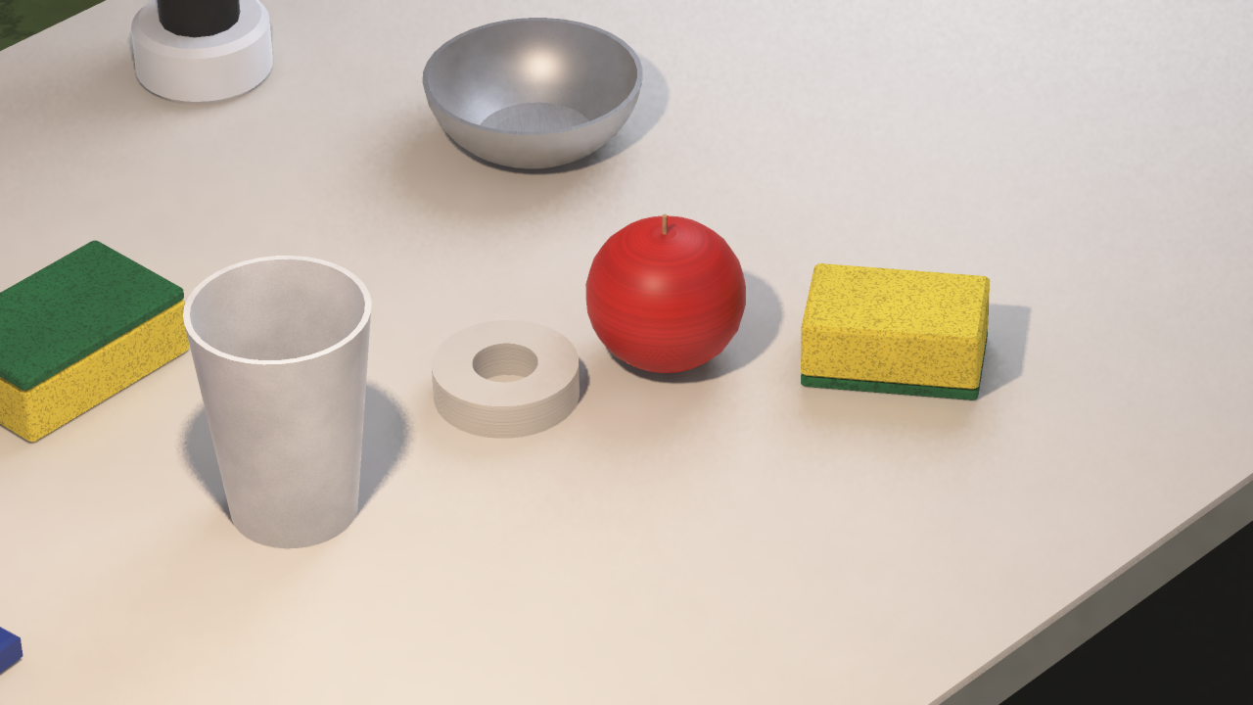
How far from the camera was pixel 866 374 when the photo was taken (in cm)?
193.5

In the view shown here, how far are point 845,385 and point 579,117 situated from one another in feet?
0.906

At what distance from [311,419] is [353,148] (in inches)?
13.92

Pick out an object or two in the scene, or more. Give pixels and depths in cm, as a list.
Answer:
- bowl (533,90): 215.4 cm

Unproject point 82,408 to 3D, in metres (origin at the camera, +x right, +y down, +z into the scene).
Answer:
(-0.263, 0.027, 1.936)

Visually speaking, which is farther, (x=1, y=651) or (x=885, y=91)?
(x=885, y=91)

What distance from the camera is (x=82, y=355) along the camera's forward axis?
1921 millimetres

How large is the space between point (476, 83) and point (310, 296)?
0.327 metres

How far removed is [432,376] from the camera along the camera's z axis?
6.354ft

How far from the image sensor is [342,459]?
183.1cm

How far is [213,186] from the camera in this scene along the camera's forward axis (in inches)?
82.65

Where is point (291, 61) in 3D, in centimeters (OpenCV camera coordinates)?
(-18.4, -16.0, 219.9)

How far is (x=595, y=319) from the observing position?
1.936 metres

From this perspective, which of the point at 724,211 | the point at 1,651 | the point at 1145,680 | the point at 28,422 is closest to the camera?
the point at 1,651

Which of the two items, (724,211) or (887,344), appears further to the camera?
(724,211)

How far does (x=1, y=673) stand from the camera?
1784 millimetres

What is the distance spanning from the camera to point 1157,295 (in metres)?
2.004

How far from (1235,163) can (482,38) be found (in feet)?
1.332
